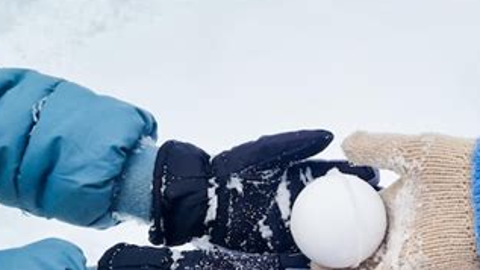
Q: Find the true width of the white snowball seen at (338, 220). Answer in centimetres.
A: About 7.1 cm.
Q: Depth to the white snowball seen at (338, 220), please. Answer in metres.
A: About 0.964 m.
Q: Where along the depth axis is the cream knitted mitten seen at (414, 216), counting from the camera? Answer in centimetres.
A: About 98.0 cm.
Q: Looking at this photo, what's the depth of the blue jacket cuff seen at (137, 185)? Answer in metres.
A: About 1.034 m.
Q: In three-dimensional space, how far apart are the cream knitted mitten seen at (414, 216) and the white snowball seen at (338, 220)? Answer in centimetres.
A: About 5.9 cm.
